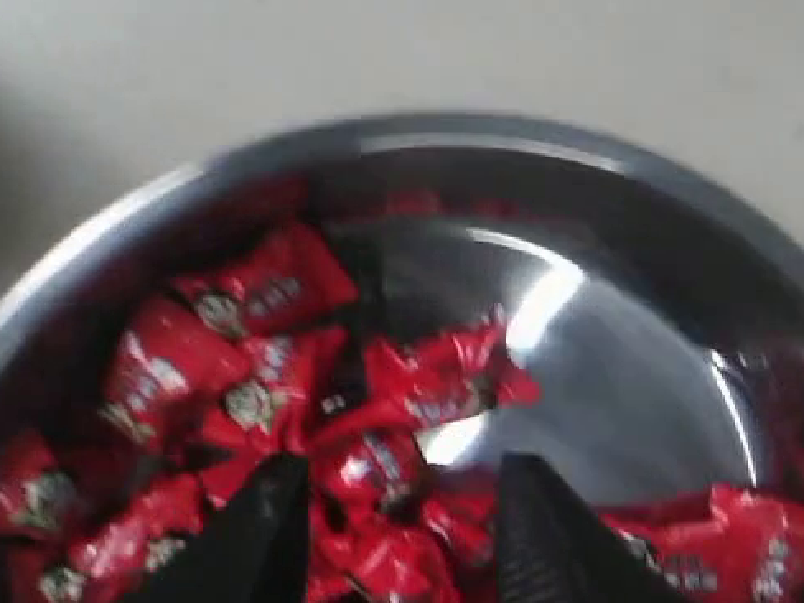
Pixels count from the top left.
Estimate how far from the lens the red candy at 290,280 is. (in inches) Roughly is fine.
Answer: 8 in
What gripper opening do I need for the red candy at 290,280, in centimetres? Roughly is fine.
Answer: 2 cm
